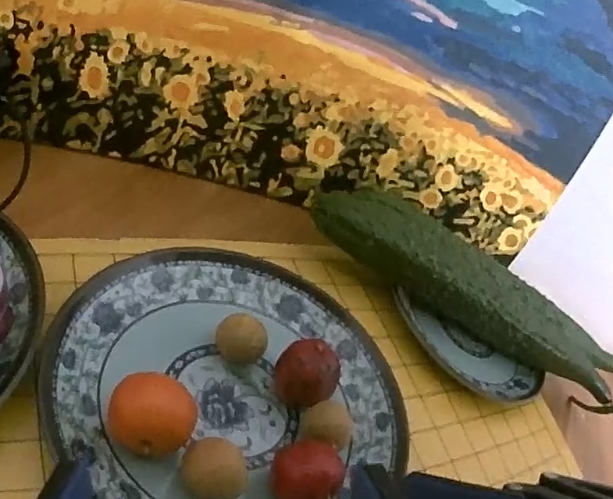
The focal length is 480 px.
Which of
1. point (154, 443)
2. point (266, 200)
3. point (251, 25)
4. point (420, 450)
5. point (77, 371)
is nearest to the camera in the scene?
point (154, 443)

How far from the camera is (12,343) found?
0.176 meters

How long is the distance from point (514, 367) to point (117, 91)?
0.356 metres

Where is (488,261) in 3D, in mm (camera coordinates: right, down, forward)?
(137, 4, 342)

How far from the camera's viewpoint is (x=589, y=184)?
390 mm

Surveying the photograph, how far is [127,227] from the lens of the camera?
0.290m

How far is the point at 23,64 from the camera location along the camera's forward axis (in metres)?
0.285

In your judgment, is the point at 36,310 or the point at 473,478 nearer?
the point at 36,310

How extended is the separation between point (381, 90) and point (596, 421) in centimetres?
33.8

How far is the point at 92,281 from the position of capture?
213mm

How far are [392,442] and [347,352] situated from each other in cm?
5.8

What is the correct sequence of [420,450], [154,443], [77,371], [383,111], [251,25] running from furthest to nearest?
[383,111], [251,25], [420,450], [77,371], [154,443]

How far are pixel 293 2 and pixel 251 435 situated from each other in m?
0.266

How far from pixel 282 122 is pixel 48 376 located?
0.797 ft

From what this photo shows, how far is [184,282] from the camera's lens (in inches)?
9.91

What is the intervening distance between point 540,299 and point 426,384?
0.439 feet

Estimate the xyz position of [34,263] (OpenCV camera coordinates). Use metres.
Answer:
(-0.130, 0.003, 0.205)

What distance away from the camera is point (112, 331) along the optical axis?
21.1 centimetres

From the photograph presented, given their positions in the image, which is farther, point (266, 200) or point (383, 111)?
point (266, 200)

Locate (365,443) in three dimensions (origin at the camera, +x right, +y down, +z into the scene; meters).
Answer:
(0.031, 0.094, 0.222)

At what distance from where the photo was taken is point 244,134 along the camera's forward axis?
347 millimetres

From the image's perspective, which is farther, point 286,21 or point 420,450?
point 286,21

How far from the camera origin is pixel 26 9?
26.2cm
